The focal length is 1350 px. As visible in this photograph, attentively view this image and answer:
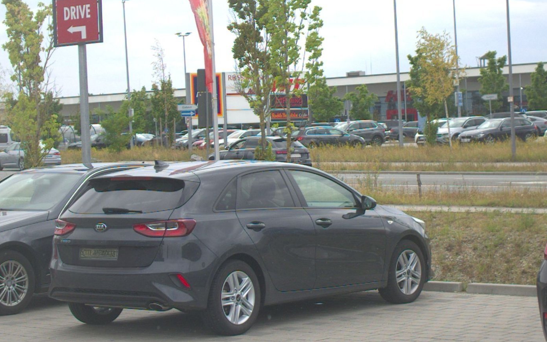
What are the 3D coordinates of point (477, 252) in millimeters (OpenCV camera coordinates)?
(3270, 1288, 21815)

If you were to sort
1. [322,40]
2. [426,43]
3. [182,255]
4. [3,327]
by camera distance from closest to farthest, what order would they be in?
1. [182,255]
2. [3,327]
3. [322,40]
4. [426,43]

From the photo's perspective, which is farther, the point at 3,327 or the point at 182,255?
the point at 3,327

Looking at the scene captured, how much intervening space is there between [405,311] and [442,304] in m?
0.77

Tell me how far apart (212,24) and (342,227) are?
10831 millimetres

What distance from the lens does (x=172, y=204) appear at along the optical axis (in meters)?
11.2

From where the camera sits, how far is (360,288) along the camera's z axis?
12.6m

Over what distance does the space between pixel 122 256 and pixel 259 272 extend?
118 cm

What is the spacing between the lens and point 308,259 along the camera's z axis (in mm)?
11944

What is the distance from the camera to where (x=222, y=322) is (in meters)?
11.1

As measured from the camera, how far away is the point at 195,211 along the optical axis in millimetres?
11090

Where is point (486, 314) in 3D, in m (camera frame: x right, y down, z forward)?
(1.97, 1.32, 12.63)

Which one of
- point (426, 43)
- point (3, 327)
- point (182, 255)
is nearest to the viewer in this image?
point (182, 255)

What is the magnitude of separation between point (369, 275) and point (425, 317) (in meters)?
0.65

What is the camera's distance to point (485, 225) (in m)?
22.9

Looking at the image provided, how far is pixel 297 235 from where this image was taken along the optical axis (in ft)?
38.6

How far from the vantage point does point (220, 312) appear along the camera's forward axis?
434 inches

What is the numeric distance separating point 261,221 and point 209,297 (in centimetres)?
96

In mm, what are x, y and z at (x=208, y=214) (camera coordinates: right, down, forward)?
(-535, 355, 11144)

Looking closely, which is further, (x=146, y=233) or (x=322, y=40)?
(x=322, y=40)

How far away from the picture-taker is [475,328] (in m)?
11.6

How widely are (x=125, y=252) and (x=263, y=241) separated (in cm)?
119

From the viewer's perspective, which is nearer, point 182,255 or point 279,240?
point 182,255
